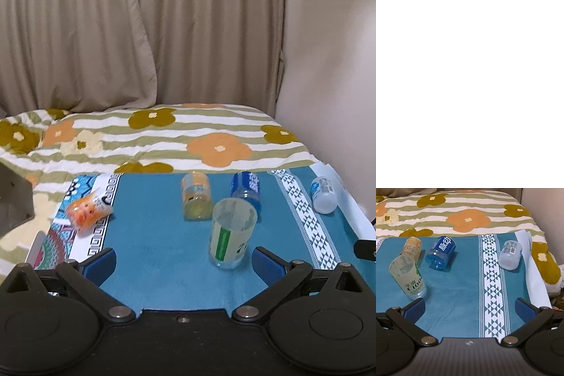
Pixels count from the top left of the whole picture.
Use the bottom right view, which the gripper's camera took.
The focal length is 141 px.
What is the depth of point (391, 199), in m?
1.14
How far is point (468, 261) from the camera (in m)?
0.43
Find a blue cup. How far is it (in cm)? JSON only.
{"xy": [441, 253], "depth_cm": 37.0}
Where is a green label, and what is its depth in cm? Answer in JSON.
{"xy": [408, 276], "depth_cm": 27.8}
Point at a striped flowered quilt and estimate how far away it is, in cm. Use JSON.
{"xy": [448, 210], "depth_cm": 98.3}
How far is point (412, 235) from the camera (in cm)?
82.3
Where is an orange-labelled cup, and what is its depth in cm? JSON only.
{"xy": [411, 248], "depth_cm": 38.9}
